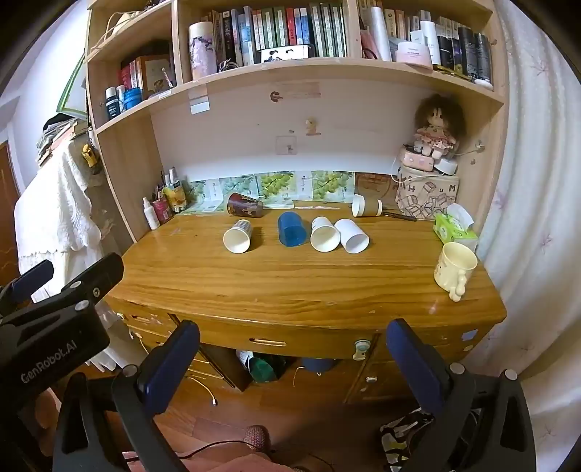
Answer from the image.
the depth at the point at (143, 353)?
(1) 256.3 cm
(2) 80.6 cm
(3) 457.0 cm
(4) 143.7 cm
(2)
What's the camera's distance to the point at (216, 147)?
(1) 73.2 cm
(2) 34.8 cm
(1)
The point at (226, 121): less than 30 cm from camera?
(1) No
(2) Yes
(1)
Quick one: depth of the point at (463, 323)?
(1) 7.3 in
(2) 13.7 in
(2)
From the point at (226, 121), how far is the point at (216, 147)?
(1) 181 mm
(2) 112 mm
(2)
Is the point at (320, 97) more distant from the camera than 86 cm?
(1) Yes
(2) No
(2)
